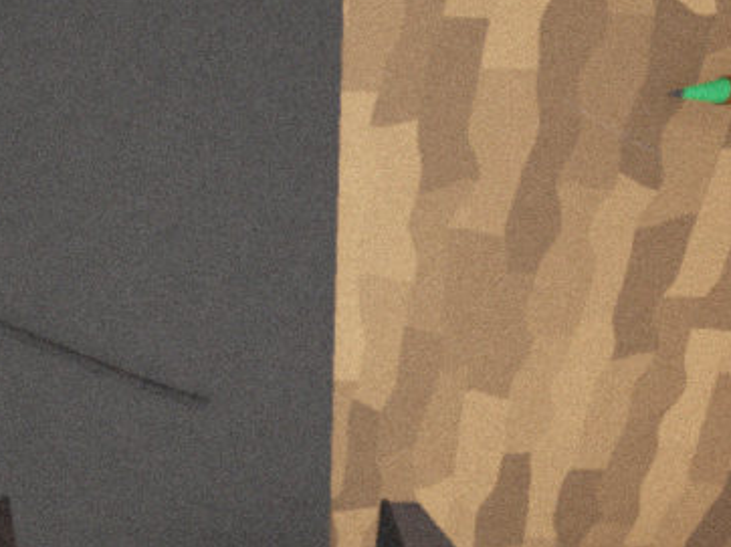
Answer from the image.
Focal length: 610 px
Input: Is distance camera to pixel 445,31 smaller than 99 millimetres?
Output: No.
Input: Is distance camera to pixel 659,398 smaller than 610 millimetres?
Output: Yes.
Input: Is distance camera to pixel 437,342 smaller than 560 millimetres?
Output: Yes.
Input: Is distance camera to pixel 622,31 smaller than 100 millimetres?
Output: No.
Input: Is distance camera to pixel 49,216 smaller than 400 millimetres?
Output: Yes.
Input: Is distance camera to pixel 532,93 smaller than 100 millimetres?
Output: No.
